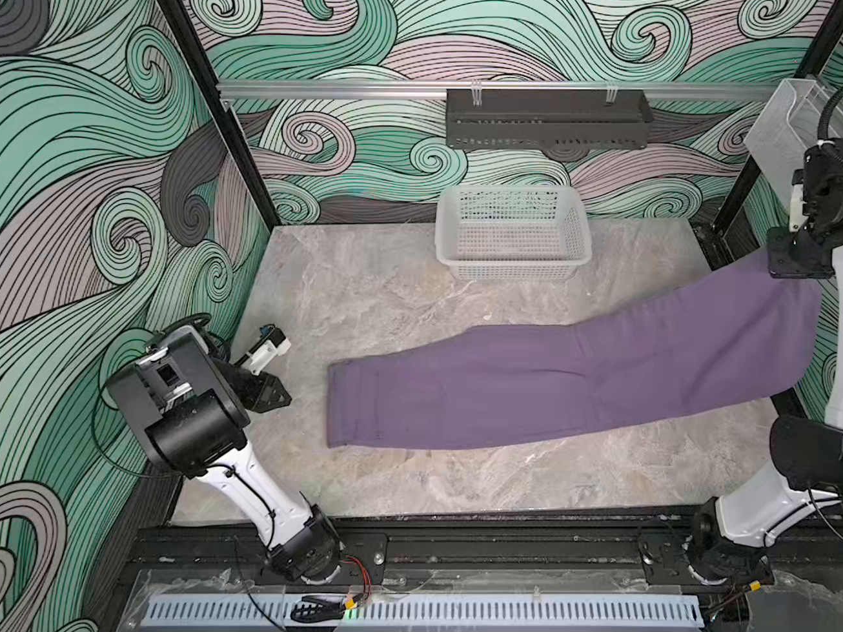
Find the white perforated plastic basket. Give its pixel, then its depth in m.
(481, 232), 1.219 m
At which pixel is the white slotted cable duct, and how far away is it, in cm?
(242, 612), 70.6 cm
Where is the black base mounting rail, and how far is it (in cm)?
(163, 560), 75.9 cm
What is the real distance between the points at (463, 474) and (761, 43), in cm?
99.3
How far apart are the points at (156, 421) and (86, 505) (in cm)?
35.2
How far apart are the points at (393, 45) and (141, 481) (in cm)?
90.1
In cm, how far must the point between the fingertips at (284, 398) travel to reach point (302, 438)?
8.3
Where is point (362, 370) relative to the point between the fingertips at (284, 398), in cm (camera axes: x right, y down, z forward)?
14.1, -4.5, 4.3
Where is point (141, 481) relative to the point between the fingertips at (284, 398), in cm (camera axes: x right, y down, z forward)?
-19.1, 10.6, -11.9
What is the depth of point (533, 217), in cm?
122.3
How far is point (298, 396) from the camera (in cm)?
93.0
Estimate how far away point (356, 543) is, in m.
0.759
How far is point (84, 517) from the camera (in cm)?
67.8
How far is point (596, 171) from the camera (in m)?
1.164
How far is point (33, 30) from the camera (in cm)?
60.1
